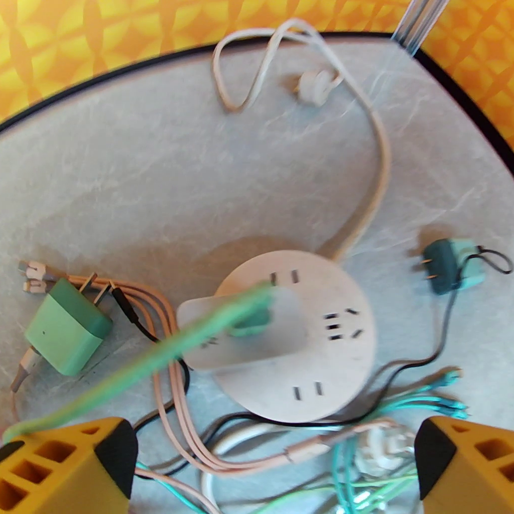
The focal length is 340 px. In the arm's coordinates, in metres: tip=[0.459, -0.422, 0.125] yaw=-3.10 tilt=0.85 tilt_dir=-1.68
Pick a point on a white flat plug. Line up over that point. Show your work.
White flat plug: pixel (227, 342)
Where the gripper would land: (220, 409)
Error right in the image ≈ -0.003 m
Error up in the image ≈ 0.031 m
Image right, in the arm's axes = (cos(yaw), sin(yaw)) = (cos(-3.10), sin(-3.10)) = (-0.999, -0.042)
Image up, in the arm's axes = (-sin(yaw), cos(yaw)) = (0.042, -0.999)
Move = error right × image right + error up × image up = -0.003 × (-0.999, -0.042) + 0.031 × (0.042, -0.999) = (0.004, -0.031) m
New position = tip + move = (0.459, -0.422) + (0.004, -0.031) = (0.463, -0.453) m
Length of the move = √(0.004² + (-0.031)²) = 0.031 m
Already lined up (within 0.02 m)? 0.031 ≥ 0.02, so no
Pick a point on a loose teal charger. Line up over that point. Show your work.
Loose teal charger: pixel (450, 266)
Where the gripper would land: (220, 409)
Error right in the image ≈ 0.167 m
Error up in the image ≈ 0.091 m
Image right, in the arm's axes = (cos(yaw), sin(yaw)) = (cos(-3.10), sin(-3.10)) = (-0.999, -0.042)
Image up, in the arm's axes = (-sin(yaw), cos(yaw)) = (0.042, -0.999)
Move = error right × image right + error up × image up = 0.167 × (-0.999, -0.042) + 0.091 × (0.042, -0.999) = (-0.163, -0.098) m
New position = tip + move = (0.459, -0.422) + (-0.163, -0.098) = (0.296, -0.520) m
Length of the move = √((-0.163)² + (-0.098)²) = 0.190 m
Already lined up (within 0.02 m)? 0.190 ≥ 0.02, so no
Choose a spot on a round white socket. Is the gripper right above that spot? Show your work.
Round white socket: pixel (327, 361)
Where the gripper would land: (220, 409)
Error right in the image ≈ 0.058 m
Error up in the image ≈ 0.027 m
Image right, in the arm's axes = (cos(yaw), sin(yaw)) = (cos(-3.10), sin(-3.10)) = (-0.999, -0.042)
Image up, in the arm's axes = (-sin(yaw), cos(yaw)) = (0.042, -0.999)
Move = error right × image right + error up × image up = 0.058 × (-0.999, -0.042) + 0.027 × (0.042, -0.999) = (-0.057, -0.029) m
New position = tip + move = (0.459, -0.422) + (-0.057, -0.029) = (0.402, -0.451) m
Length of the move = √((-0.057)² + (-0.029)²) = 0.064 m
Lined up (within 0.02 m)? 0.064 ≥ 0.02, so no
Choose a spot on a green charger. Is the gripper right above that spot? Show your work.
Green charger: pixel (68, 333)
Where the gripper would land: (220, 409)
Error right in the image ≈ -0.092 m
Error up in the image ≈ 0.037 m
Image right, in the arm's axes = (cos(yaw), sin(yaw)) = (cos(-3.10), sin(-3.10)) = (-0.999, -0.042)
Image up, in the arm's axes = (-sin(yaw), cos(yaw)) = (0.042, -0.999)
Move = error right × image right + error up × image up = -0.092 × (-0.999, -0.042) + 0.037 × (0.042, -0.999) = (0.093, -0.033) m
New position = tip + move = (0.459, -0.422) + (0.093, -0.033) = (0.552, -0.455) m
Length of the move = √(0.093² + (-0.033)²) = 0.099 m
Lined up (within 0.02 m)? 0.099 ≥ 0.02, so no
